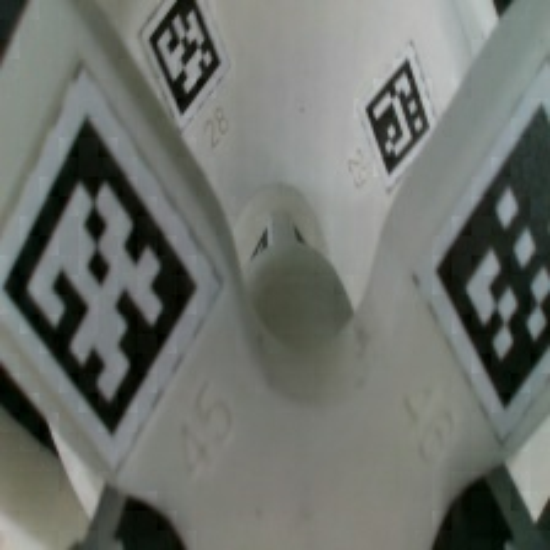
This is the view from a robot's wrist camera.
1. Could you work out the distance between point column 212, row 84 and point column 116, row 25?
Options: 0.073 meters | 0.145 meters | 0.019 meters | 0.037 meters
0.037 meters
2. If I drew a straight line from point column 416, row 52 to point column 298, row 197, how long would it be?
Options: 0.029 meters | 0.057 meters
0.057 meters
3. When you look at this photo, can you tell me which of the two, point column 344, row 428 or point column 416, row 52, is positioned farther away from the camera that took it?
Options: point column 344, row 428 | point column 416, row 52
point column 416, row 52
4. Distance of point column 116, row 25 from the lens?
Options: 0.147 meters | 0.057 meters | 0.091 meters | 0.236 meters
0.147 meters
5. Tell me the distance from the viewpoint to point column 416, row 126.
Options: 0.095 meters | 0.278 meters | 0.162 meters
0.162 meters
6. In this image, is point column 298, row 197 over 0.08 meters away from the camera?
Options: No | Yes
Yes
